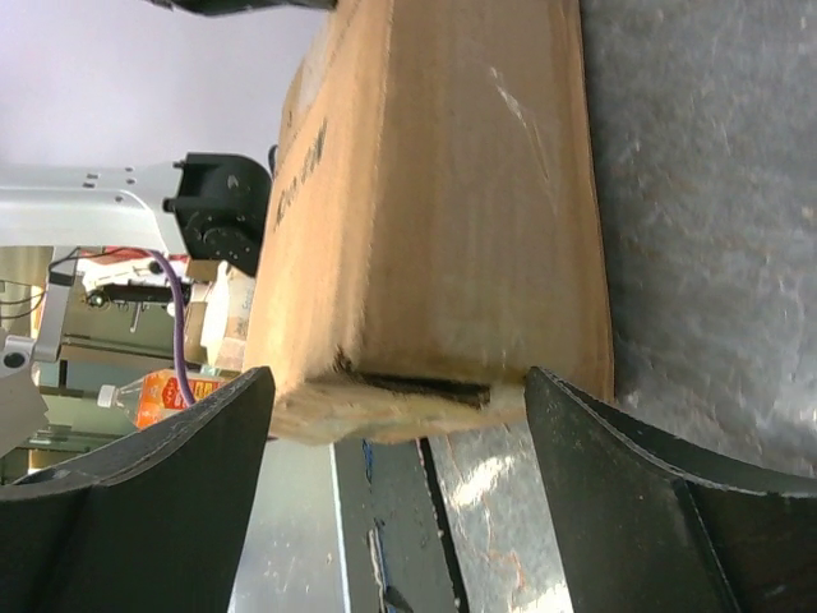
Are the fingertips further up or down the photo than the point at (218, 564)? up
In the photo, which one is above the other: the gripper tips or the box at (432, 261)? the box at (432, 261)
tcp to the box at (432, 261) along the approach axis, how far ~24 millimeters
